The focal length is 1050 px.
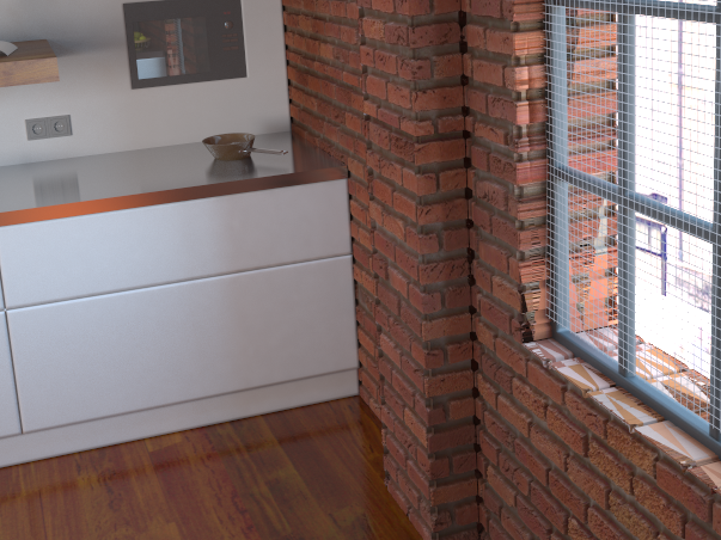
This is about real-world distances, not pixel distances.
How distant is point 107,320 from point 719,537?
2.17 meters

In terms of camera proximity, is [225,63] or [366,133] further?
[225,63]

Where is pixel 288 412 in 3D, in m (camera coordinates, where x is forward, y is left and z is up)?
(3.81, 0.26, -0.50)

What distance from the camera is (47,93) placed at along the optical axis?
390 centimetres

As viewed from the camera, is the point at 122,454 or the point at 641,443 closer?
the point at 641,443

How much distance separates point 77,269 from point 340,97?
3.43 feet

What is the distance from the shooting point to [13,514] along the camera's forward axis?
3276 millimetres

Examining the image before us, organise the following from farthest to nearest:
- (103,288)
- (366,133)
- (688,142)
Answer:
(688,142) → (103,288) → (366,133)

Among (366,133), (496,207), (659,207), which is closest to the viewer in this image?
(659,207)

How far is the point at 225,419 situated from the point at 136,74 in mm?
1350

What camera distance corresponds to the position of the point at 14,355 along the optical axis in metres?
3.43

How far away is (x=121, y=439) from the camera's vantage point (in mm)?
3658

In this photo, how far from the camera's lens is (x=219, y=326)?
3637 mm

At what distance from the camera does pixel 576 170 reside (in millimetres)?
2354

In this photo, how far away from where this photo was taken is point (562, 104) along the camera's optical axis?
2.26 metres

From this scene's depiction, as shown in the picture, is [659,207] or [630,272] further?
[630,272]

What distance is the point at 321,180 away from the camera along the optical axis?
360 cm

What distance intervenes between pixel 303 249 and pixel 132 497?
3.20ft

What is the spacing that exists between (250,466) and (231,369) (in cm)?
38

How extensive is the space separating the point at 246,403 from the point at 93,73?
137 cm

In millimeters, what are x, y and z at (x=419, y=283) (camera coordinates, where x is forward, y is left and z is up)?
(2773, -153, -34)

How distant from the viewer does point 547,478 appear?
99.8 inches

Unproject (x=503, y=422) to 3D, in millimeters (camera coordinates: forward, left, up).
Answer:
(2741, -364, -383)
